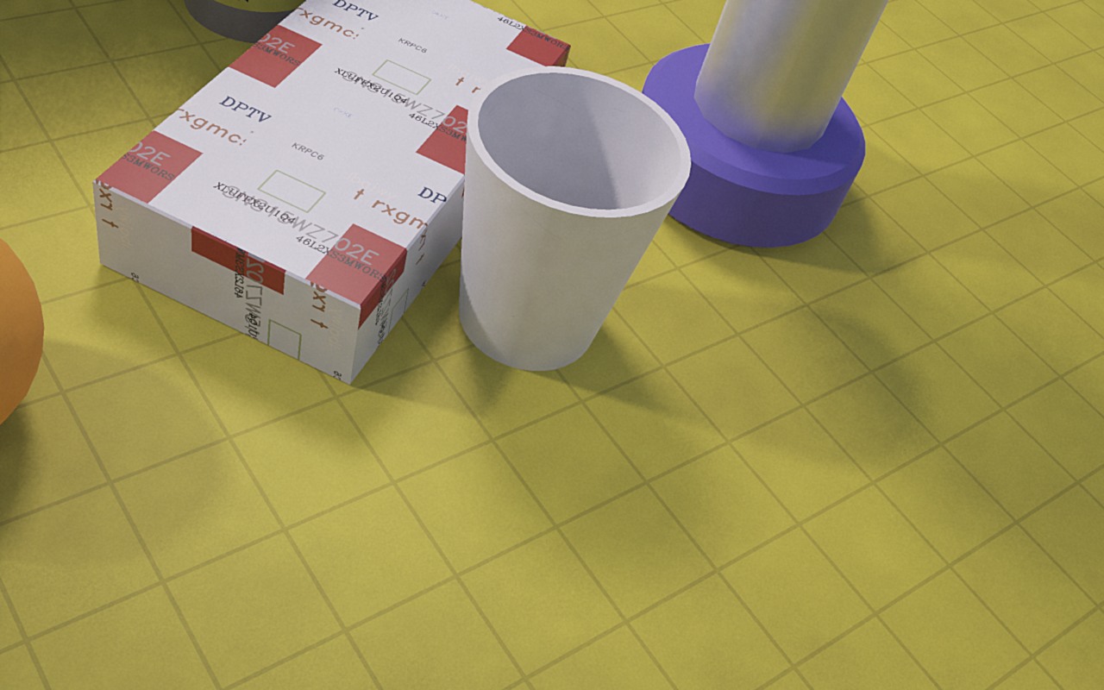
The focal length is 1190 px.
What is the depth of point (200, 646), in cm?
30.8
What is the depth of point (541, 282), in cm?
35.5
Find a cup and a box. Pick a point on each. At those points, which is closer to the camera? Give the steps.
Cup: pixel (543, 245), depth: about 34.1 cm
Box: pixel (316, 173), depth: about 38.0 cm
Compare the depths: 34.1 < 38.0
Answer: cup
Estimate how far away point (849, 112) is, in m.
0.47
